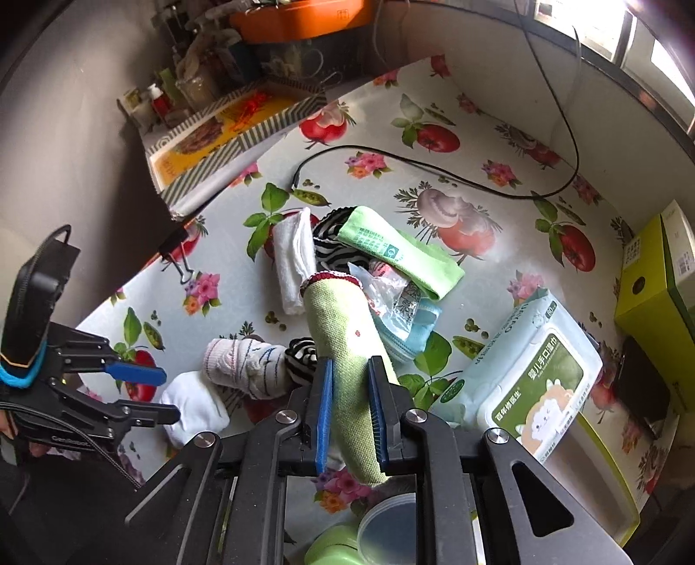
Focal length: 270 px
| farthest of the surface at x=436, y=105 and the surface at x=547, y=234 | surface at x=436, y=105 |
| depth at the surface at x=355, y=270 (cm) | 20.2 |
| the surface at x=243, y=295 camera distance (cm) | 26.2 |
| dist the surface at x=547, y=234 to the surface at x=263, y=401 (cm) | 36.3 |
| depth of the surface at x=234, y=406 (cm) | 22.0 |
